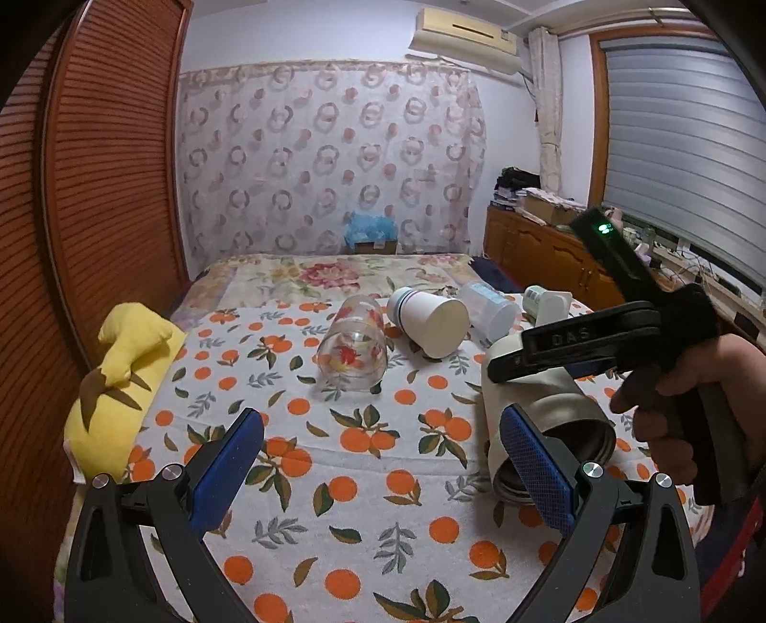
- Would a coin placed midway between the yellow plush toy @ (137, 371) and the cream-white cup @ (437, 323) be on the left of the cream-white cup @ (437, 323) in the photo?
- Yes
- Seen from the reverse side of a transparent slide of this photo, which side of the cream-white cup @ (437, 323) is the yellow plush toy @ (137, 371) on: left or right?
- Right
